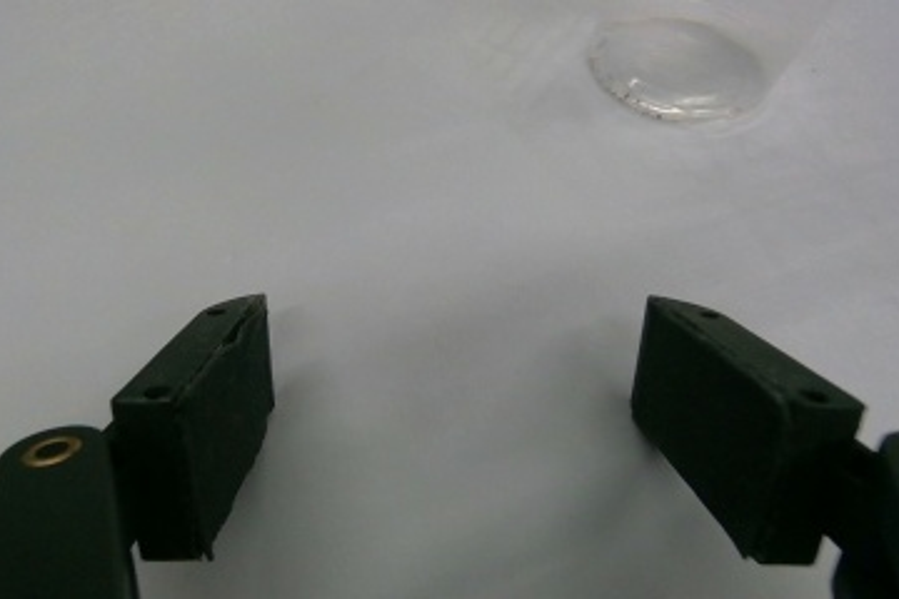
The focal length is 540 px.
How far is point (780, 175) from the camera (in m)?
0.135
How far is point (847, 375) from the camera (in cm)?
10.9
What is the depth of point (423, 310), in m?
0.119
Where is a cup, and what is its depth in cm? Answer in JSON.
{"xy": [687, 56], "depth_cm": 15.7}
